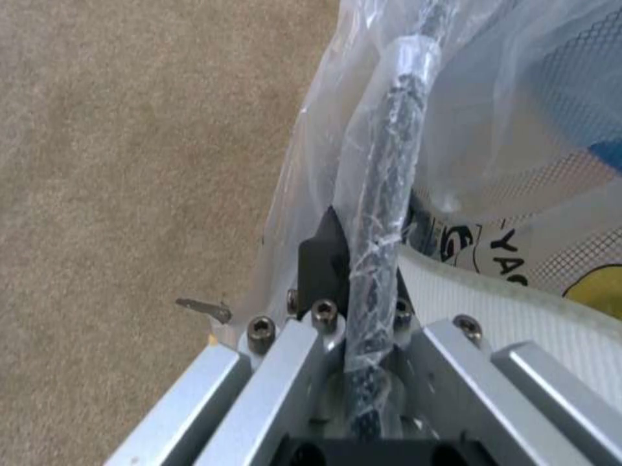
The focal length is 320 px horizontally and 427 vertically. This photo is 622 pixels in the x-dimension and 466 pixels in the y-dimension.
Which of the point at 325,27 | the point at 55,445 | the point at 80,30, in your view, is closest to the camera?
the point at 55,445

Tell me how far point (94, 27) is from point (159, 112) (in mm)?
109

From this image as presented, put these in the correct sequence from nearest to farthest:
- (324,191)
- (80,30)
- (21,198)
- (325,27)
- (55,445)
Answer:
(324,191)
(55,445)
(21,198)
(80,30)
(325,27)

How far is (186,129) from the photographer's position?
0.385 m

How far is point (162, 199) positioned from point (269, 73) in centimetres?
18.8

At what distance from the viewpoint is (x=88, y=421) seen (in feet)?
1.003

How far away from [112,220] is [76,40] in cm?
17.1

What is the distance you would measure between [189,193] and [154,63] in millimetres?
132

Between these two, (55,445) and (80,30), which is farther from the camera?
(80,30)

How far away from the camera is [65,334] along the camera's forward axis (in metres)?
0.315

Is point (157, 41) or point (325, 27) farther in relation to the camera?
point (325, 27)

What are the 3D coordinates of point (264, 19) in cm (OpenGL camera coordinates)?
(-6.5, 22.3, -44.1)

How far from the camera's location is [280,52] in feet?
1.451

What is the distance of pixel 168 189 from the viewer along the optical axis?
36.9 centimetres

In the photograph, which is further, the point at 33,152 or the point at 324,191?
the point at 33,152

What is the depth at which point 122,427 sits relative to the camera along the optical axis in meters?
0.312

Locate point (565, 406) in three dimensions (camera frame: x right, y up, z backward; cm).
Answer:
(5.7, -2.9, -7.0)

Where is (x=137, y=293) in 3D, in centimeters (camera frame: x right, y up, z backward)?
(-18.7, -4.9, -34.0)

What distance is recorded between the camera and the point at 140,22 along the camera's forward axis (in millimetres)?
393

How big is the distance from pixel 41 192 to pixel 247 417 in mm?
387

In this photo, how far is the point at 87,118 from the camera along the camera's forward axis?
357mm

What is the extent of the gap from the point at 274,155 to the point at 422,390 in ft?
1.152

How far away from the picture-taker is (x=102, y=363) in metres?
0.319
